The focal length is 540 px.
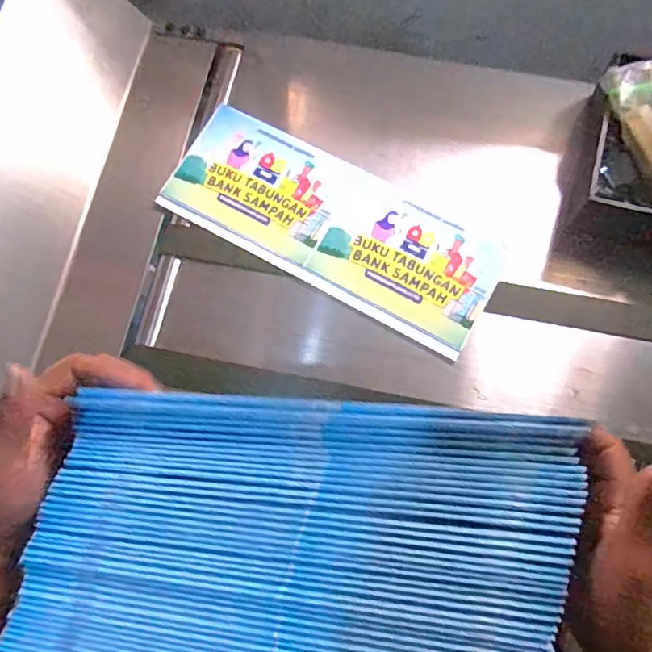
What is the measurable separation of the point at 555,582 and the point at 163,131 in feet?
1.71

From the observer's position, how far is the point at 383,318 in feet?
1.54

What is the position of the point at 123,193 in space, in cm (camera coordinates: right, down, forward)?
(-19.2, -12.5, 53.5)

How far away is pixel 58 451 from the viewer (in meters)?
0.34

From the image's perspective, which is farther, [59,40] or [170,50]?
[170,50]

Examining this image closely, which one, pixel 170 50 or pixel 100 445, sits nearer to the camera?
pixel 100 445

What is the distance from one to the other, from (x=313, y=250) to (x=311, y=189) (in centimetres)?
6.1

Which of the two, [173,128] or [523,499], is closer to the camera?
[523,499]

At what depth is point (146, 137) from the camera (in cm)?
55.6

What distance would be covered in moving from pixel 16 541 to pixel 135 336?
19.9 centimetres

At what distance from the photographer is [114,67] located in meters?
0.55

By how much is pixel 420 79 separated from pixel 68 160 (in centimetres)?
54.8

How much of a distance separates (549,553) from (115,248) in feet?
1.45

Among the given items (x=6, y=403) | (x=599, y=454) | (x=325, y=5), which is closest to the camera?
(x=6, y=403)

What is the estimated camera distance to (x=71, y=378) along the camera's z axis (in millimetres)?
339

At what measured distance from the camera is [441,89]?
33.00 inches

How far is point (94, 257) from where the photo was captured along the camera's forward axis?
20.22 inches

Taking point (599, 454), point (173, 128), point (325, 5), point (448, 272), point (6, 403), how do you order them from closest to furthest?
point (6, 403) < point (599, 454) < point (448, 272) < point (173, 128) < point (325, 5)

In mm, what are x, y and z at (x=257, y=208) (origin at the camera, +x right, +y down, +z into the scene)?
(-61, -105, 499)

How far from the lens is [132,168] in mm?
545

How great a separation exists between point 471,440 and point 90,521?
23.5cm

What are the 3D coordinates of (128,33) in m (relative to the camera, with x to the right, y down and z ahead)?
(-0.192, -0.285, 0.555)

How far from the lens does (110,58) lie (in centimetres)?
54.4
